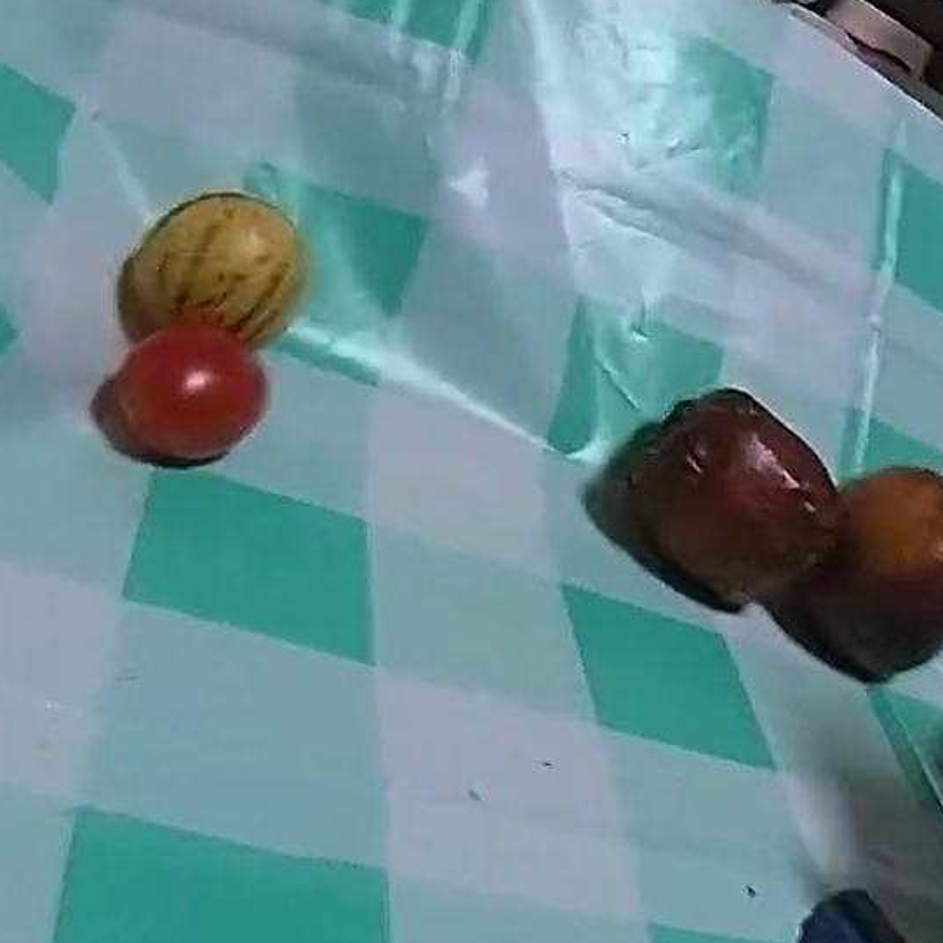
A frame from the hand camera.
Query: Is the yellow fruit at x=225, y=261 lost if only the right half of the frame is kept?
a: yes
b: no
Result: a
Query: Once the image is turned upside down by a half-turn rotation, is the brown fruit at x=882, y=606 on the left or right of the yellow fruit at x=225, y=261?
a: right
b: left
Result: b
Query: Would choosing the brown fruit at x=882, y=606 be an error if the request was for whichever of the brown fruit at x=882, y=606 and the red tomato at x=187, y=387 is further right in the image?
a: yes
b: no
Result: b
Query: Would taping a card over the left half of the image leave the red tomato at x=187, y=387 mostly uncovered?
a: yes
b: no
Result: b
